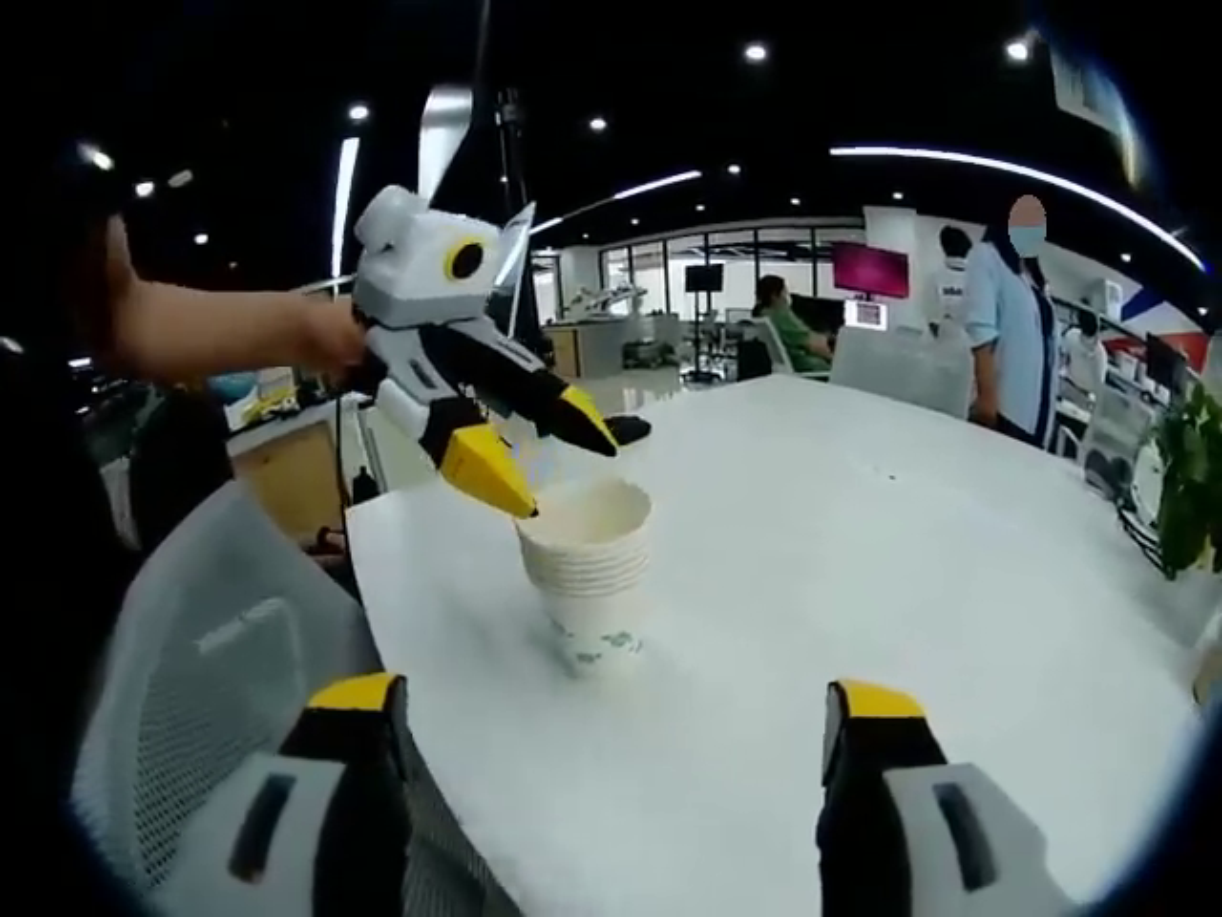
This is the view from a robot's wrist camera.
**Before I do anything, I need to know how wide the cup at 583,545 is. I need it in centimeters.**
I'd put it at 5.7 cm.

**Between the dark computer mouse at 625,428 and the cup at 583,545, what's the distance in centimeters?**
I get 47.2 cm.

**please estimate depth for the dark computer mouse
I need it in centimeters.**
The camera is 63.5 cm from the dark computer mouse.

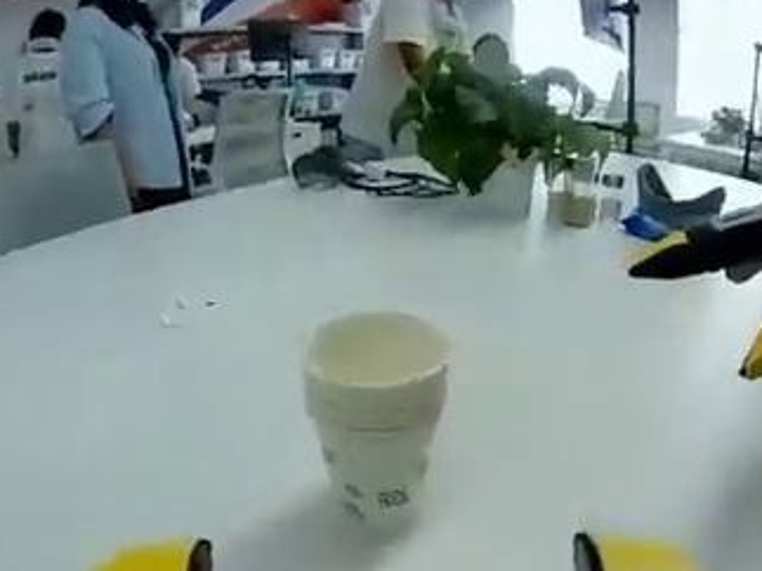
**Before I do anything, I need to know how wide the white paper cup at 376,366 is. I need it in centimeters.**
I'd put it at 6.1 cm.

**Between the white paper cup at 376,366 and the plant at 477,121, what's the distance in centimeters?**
I get 61.5 cm.

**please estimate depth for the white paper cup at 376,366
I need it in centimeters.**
The camera is 26.0 cm from the white paper cup at 376,366.

